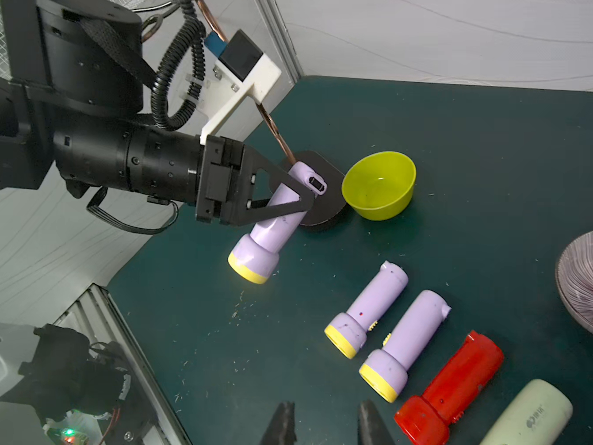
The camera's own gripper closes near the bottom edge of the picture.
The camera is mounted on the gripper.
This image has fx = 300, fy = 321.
Distance of the red flashlight at pixel (426, 416) from the gripper fingertips? Round it.

23 cm

remaining gripper advance to the purple flashlight at pixel (385, 368)? Round it.

17 cm

Is the purple flashlight at pixel (385, 368) left or right of the gripper, and by how much? Round it.

right: 7 cm

